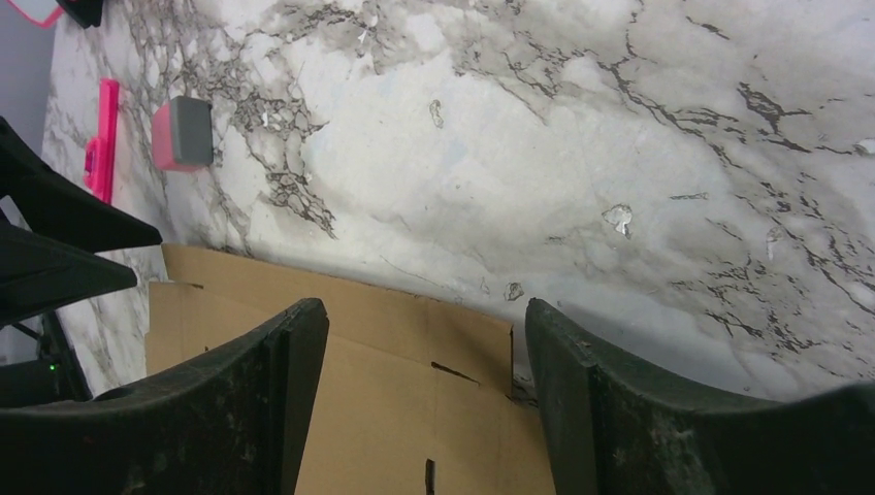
### How far forward until the jaws are level with the pink marker near (101, 144) (centimetres)?
25.4 cm

### need to line the fingers up with the pink marker near (101, 144), which way, left or right?
left

